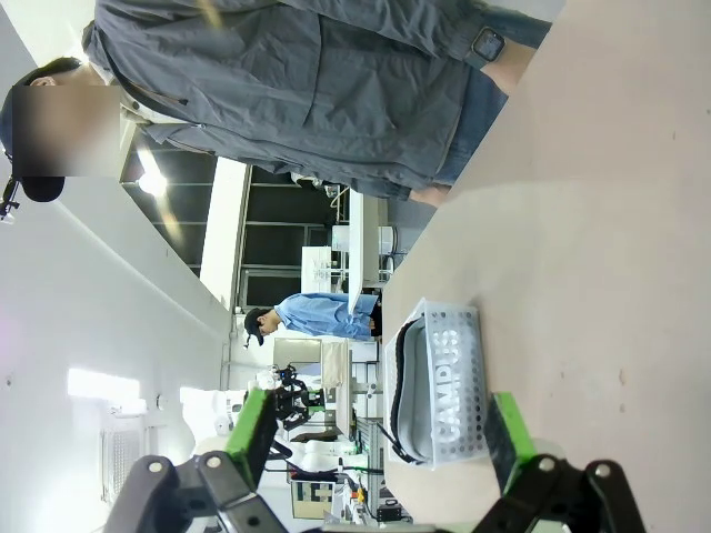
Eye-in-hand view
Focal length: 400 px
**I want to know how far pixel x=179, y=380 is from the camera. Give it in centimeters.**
Roughly 387.5 cm.

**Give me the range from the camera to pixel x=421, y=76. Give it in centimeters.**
Roughly 52.9 cm.

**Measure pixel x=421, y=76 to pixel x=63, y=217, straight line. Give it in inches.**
Roughly 93.1 in.

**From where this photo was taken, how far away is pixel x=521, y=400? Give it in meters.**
Roughly 0.374 m.

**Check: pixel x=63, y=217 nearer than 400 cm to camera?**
Yes.

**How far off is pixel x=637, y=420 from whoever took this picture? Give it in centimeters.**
Roughly 20.8 cm.

